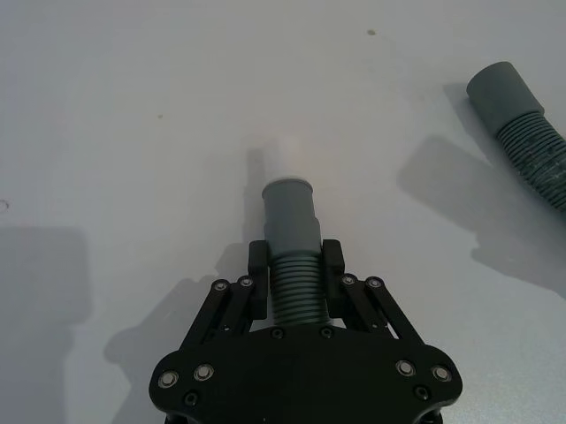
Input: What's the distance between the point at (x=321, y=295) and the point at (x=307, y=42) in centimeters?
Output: 18.1 centimeters
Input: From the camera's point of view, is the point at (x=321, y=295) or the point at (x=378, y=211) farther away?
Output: The point at (x=378, y=211)
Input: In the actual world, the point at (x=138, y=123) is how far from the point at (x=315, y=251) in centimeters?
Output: 12.4 centimeters
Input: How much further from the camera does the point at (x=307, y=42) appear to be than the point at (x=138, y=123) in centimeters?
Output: 4.8 centimeters
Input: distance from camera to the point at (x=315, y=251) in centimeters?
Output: 15.8 centimeters
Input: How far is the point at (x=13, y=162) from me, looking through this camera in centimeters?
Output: 17.7 centimeters
